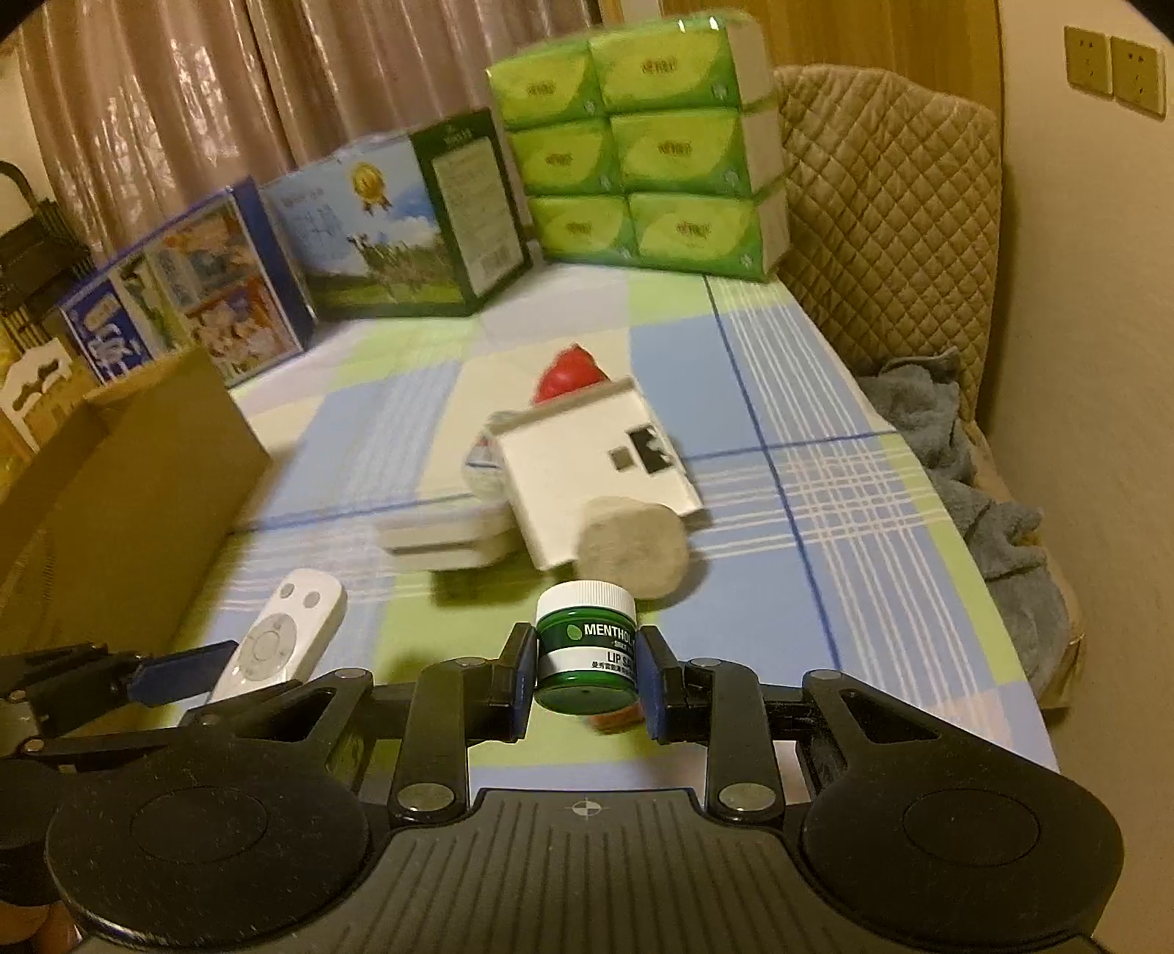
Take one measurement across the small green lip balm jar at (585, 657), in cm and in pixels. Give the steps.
Actual size ≈ 3.6 cm
Edge pixels: (585, 580), (585, 717)
Size in pixels = 717 - 580 = 137 px
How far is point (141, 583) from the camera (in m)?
0.273
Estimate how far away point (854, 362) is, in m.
0.674
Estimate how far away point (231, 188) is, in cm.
41.0
